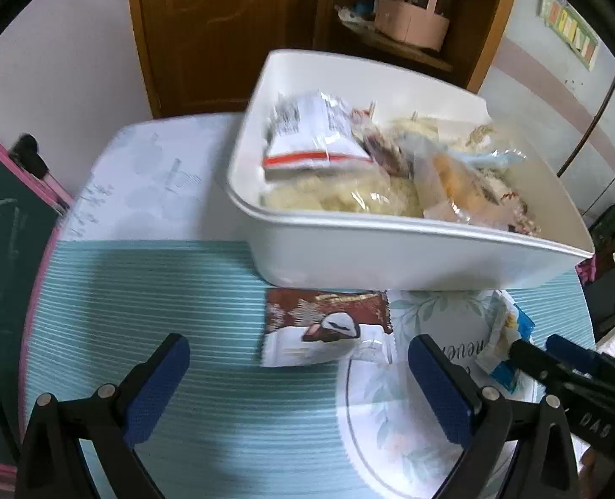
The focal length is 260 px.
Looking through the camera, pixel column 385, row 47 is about 21.3 in away.
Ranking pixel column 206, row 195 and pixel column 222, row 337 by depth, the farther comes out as pixel column 206, row 195.
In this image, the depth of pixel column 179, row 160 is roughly 9.3 in.
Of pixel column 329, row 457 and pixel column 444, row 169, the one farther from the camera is pixel column 444, row 169.
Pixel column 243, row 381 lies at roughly 5.5 in from the camera.
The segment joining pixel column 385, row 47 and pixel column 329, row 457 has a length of 32.8 in.
